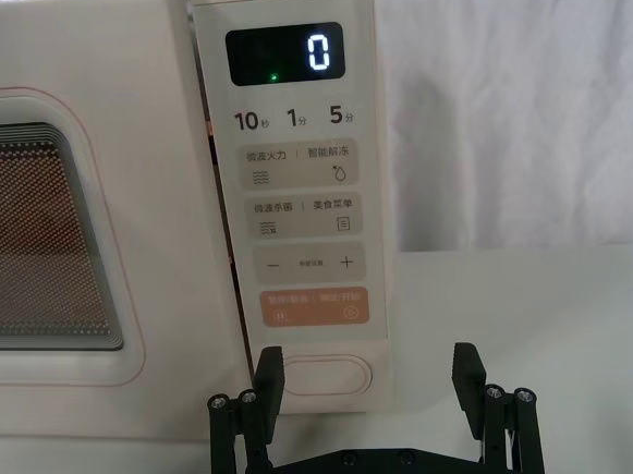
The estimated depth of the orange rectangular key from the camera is 23.5 cm.
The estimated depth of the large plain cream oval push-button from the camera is 25.0 cm.
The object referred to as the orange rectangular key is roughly 5.9 cm long.
